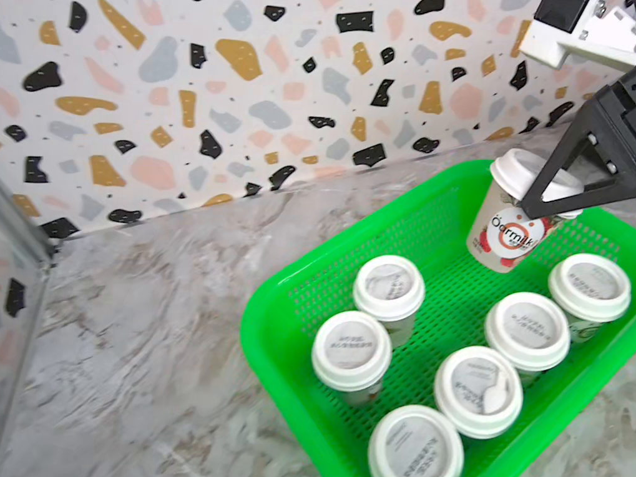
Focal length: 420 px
Query: Which is the closer of the two, the spot at pixel (291, 446) or the spot at pixel (221, 353)?
[A] the spot at pixel (221, 353)
[B] the spot at pixel (291, 446)
Result: B
Query: Which is at a greater distance from the camera, the spot at pixel (390, 145) or the spot at pixel (66, 67)?
[A] the spot at pixel (66, 67)
[B] the spot at pixel (390, 145)
Result: B
Query: What is the distance between the camera and the spot at pixel (95, 228)?
[A] 69.9 cm
[B] 291.3 cm
[C] 142.7 cm
Result: A
